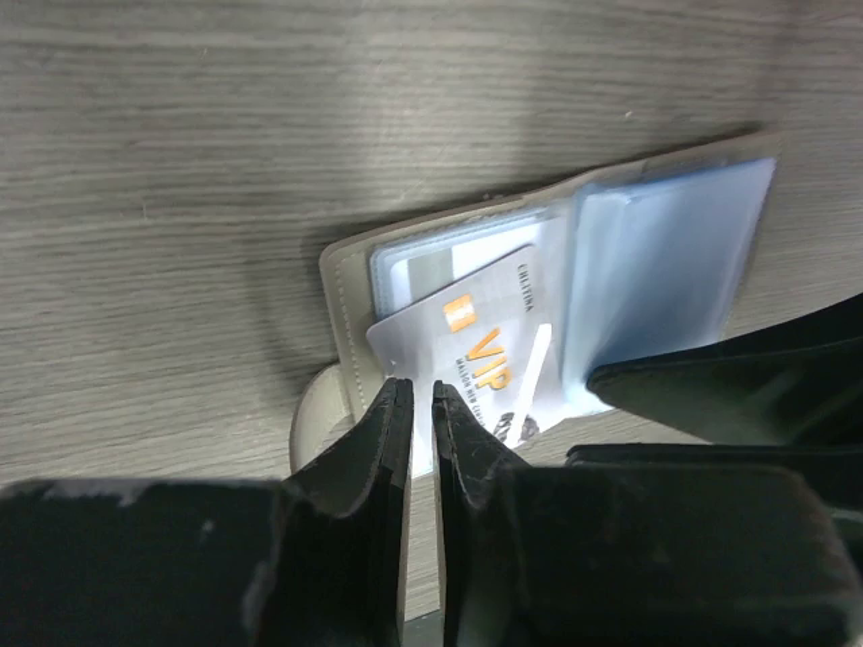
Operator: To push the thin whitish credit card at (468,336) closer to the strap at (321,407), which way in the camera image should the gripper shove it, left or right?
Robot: left
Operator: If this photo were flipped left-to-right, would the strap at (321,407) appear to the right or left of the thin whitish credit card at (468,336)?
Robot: right
